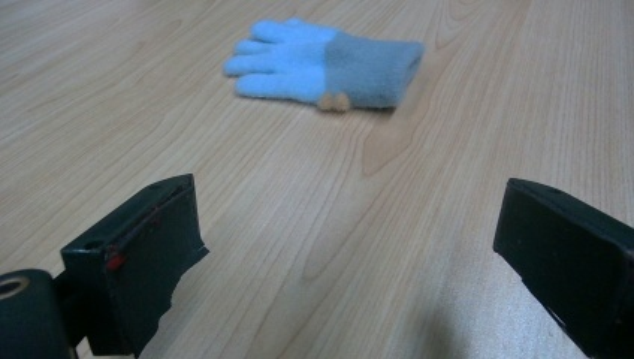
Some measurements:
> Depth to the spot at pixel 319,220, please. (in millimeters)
Approximately 144 millimeters
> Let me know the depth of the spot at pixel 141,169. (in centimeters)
Approximately 17.2 centimeters
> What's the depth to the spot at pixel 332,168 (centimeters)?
Approximately 16.3 centimeters
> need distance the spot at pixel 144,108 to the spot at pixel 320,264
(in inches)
Approximately 6.2 inches
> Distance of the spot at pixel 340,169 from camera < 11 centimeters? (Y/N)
N
